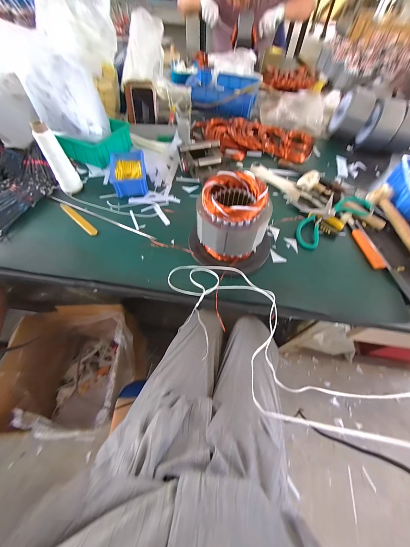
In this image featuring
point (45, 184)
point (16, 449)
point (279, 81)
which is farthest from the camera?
point (279, 81)

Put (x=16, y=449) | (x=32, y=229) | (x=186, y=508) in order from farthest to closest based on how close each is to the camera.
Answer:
(x=16, y=449)
(x=32, y=229)
(x=186, y=508)

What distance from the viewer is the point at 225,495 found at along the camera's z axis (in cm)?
26.6

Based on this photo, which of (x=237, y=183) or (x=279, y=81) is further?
(x=279, y=81)

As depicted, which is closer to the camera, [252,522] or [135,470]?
[252,522]

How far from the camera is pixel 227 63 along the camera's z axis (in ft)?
3.719

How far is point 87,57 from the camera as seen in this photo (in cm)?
68.9

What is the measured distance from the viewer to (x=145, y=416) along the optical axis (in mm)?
427

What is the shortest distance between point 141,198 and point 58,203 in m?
0.236

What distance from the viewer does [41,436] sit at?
22.31 inches

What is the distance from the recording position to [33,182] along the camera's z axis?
61.5 cm

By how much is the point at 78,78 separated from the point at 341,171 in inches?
34.39

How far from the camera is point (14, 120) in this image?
0.666m

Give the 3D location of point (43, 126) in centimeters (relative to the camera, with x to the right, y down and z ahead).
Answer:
(-38.8, -35.2, 50.3)

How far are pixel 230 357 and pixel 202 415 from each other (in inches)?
7.01

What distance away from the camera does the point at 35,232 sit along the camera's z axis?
55.7 centimetres

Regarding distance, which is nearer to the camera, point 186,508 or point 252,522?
point 186,508

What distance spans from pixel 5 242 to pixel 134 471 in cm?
59.5

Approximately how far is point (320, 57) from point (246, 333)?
171.4cm

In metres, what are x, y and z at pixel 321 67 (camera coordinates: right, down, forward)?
(0.678, -1.196, 1.220)

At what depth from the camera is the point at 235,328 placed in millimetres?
654

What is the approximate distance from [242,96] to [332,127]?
38.7 centimetres

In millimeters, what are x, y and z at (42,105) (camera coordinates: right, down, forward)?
(-445, -459, 575)
